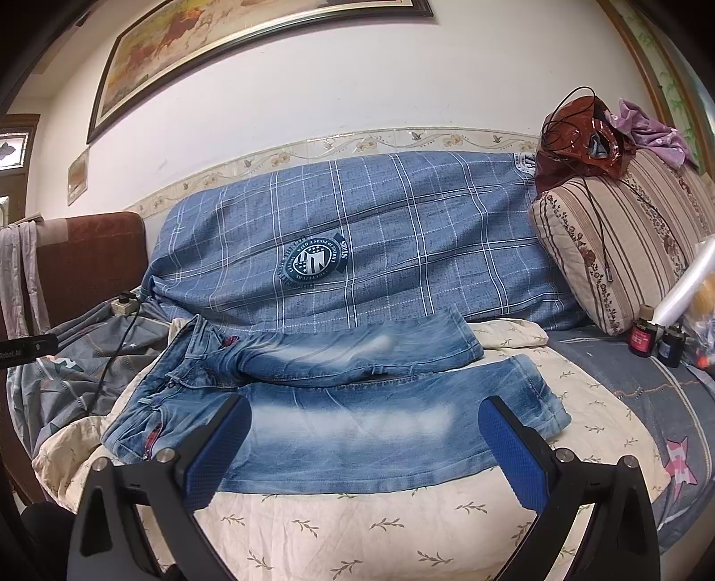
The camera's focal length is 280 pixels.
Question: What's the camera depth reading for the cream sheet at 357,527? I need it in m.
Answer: About 0.193 m.

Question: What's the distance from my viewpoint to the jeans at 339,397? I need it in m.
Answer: Somewhere near 0.361 m.

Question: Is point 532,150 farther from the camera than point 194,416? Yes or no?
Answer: yes

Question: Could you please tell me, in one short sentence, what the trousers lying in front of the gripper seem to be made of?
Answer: They seem to be made of denim.

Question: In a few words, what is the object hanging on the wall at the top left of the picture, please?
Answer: A framed painting

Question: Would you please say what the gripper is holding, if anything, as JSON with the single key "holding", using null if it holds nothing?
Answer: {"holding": null}

